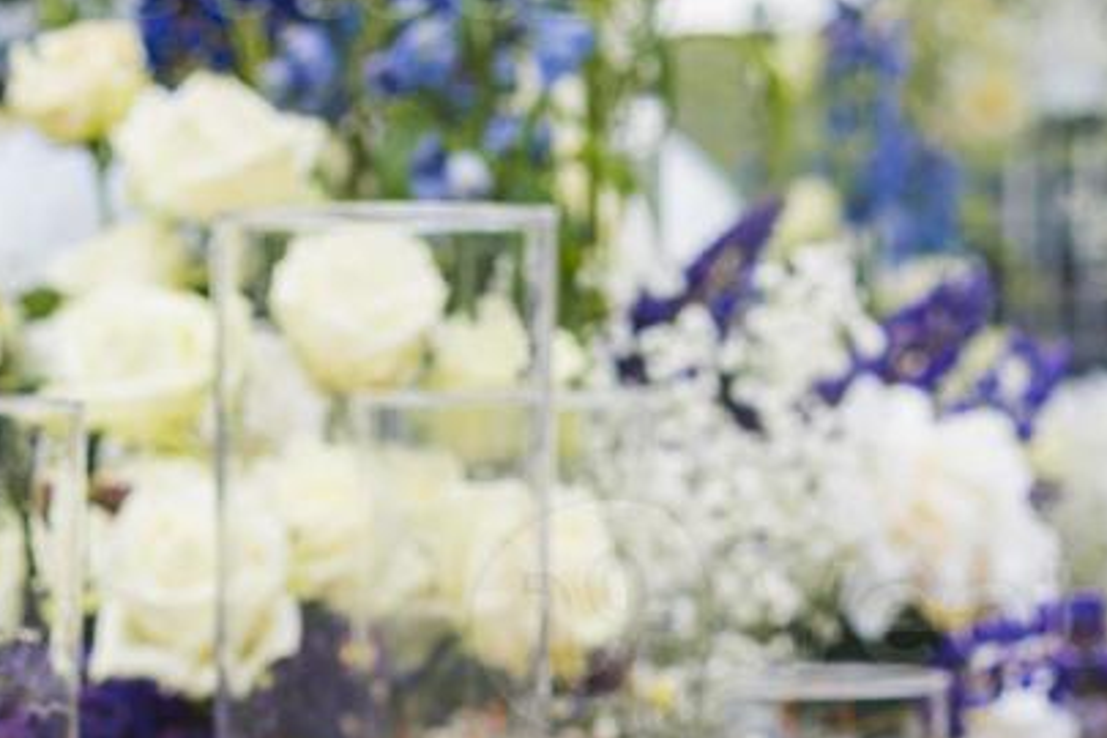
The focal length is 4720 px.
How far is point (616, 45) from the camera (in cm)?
174.2
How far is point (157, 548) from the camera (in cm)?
147.0
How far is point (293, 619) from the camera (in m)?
1.393
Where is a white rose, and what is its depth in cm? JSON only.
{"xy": [938, 515], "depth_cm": 161.6}
